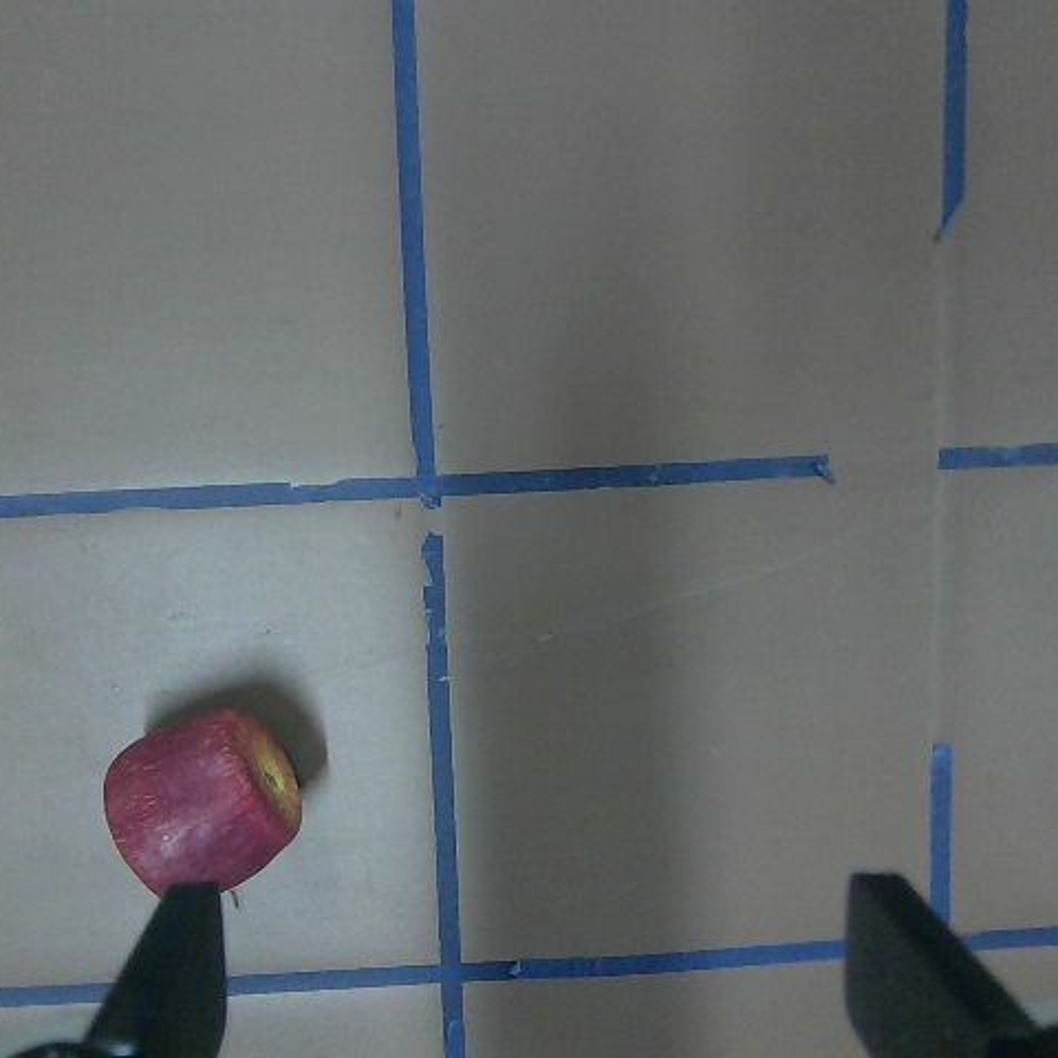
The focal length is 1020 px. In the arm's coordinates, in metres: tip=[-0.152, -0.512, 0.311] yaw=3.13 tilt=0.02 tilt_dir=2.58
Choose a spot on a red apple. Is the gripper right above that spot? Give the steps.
Red apple: at (203, 801)
Spot straight below the gripper: (463, 577)
Offset right in the image ≈ -0.113 m
Offset up in the image ≈ -0.088 m
Image right, in the arm's axes = (cos(yaw), sin(yaw)) = (cos(3.13), sin(3.13)) = (-1.000, 0.012)
Image up, in the arm's axes = (-sin(yaw), cos(yaw)) = (-0.012, -1.000)
Move = offset right × image right + offset up × image up = -0.113 × (-1.000, 0.012) + (-0.088) × (-0.012, -1.000) = (0.114, 0.087) m
Goal = tip + move = (-0.152, -0.512) + (0.114, 0.087) = (-0.038, -0.425) m
Length of the move = √(0.114² + 0.087²) = 0.143 m
Lined up (within 0.02 m)? 0.143 ≥ 0.02, so no
